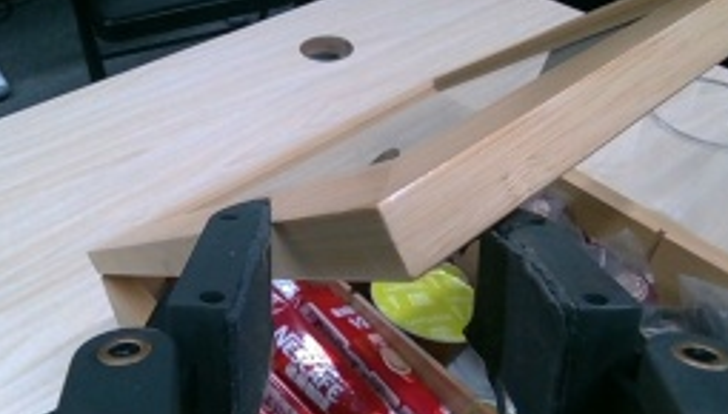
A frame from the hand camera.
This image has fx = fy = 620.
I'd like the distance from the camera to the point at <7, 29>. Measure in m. 1.910
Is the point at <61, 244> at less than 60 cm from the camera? Yes
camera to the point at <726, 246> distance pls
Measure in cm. 40.9
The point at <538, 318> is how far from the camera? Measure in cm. 8.0
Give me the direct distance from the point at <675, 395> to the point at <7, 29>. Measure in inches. 89.2
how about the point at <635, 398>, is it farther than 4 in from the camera No
